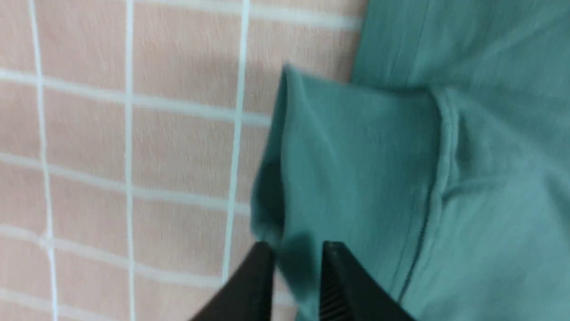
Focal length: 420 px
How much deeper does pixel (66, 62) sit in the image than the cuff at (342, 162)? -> Roughly 31 millimeters.
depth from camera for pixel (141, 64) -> It's 179 millimeters away.
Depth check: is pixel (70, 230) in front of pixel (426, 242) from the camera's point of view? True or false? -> false
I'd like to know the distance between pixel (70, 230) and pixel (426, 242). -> Close to 170 millimeters.
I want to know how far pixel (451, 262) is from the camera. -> Depth: 157 millimeters.
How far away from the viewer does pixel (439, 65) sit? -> Depth: 143 millimeters.
